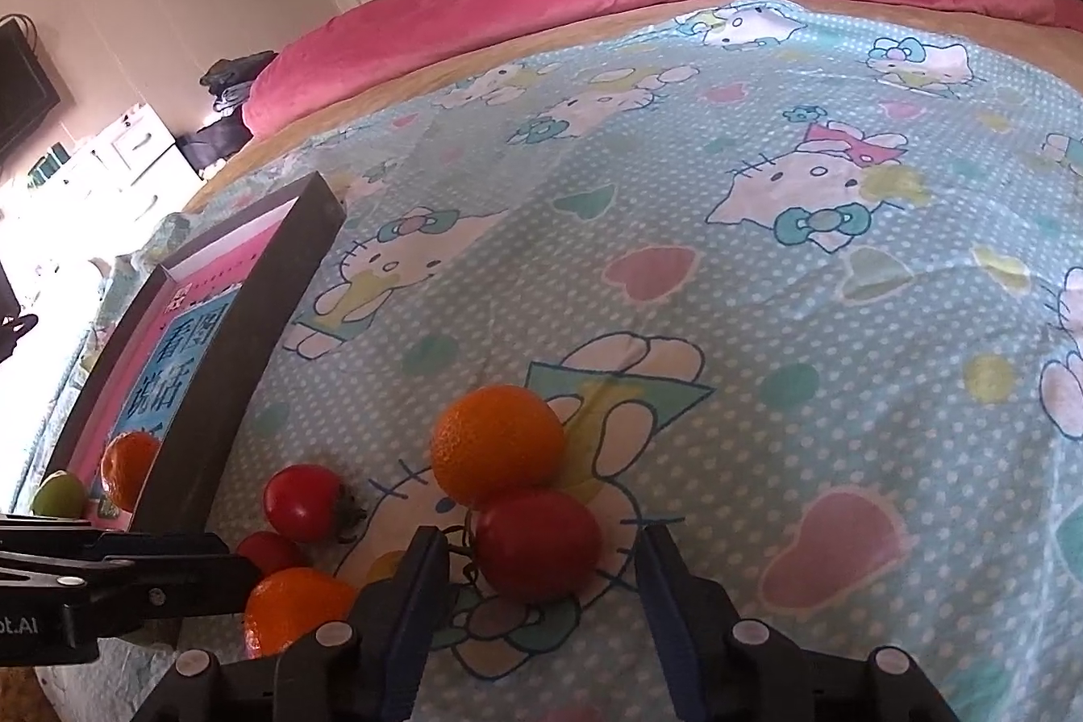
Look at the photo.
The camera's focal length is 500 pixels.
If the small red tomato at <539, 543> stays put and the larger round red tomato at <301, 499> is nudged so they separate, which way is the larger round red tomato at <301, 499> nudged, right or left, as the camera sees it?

left

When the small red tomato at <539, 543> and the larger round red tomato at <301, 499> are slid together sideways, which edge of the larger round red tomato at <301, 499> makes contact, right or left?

right

